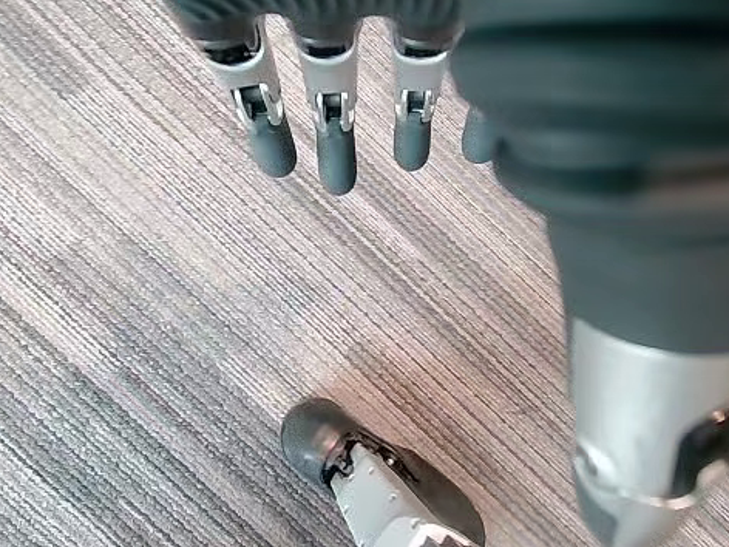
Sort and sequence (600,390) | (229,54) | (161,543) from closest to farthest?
(600,390) < (229,54) < (161,543)

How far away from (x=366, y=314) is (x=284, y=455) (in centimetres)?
15.4

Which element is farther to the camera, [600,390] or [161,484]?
[161,484]

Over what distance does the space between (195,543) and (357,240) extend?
0.323 metres

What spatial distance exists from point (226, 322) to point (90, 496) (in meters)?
0.194

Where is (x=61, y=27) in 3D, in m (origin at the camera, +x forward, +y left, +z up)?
(0.467, 0.311, 0.252)

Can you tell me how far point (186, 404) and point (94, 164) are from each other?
25.6 cm

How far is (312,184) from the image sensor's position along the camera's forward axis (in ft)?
1.614

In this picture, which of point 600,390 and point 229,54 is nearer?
point 600,390

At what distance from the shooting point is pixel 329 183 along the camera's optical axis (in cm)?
17.2

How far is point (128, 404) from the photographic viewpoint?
45.4 cm

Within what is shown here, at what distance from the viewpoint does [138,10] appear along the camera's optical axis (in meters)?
0.484

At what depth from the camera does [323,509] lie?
46.0 cm

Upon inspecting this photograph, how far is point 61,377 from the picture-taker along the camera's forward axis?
448 millimetres

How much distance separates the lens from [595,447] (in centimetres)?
7.0

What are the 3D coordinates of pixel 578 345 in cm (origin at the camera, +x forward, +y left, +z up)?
(6.9, -3.1, -1.1)

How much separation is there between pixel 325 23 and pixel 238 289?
412 mm

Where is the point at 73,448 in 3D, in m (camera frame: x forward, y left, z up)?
(0.442, 0.269, -0.162)

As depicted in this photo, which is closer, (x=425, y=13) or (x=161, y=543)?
(x=425, y=13)

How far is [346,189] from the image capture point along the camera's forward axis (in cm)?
17.5

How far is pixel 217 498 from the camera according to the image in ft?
1.489

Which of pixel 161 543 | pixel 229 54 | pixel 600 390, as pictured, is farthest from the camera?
pixel 161 543

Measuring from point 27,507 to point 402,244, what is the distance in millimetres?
421
